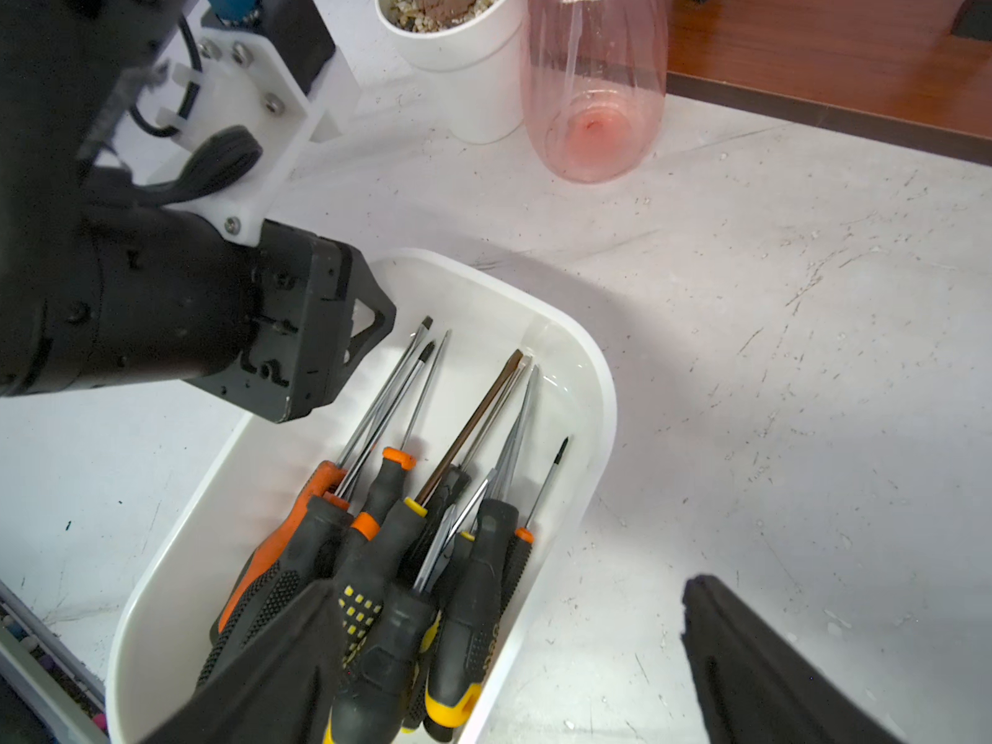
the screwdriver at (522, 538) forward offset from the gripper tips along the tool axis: 0.095 m
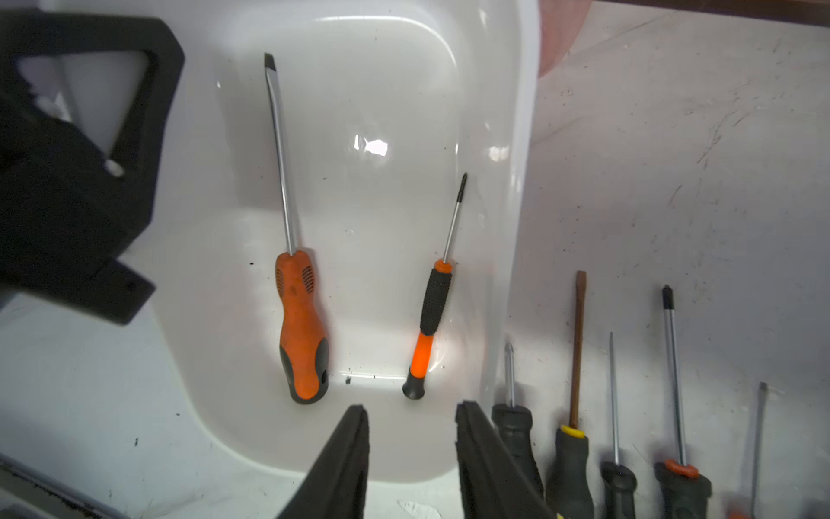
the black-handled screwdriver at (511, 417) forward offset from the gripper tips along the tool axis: 0.058 m
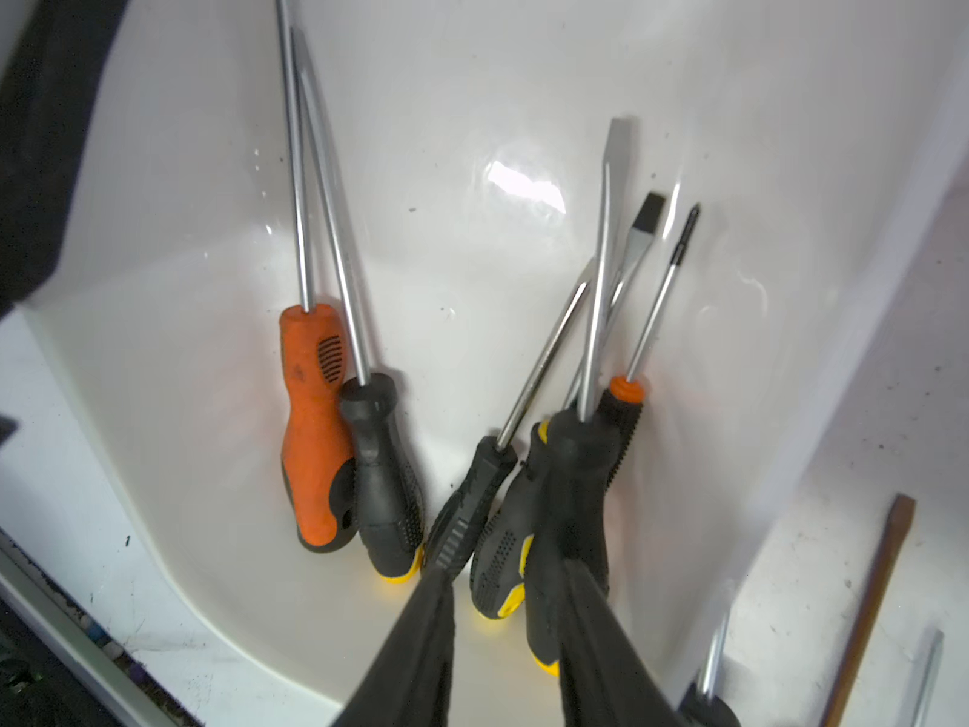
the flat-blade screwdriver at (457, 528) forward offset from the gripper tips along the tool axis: 0.045 m
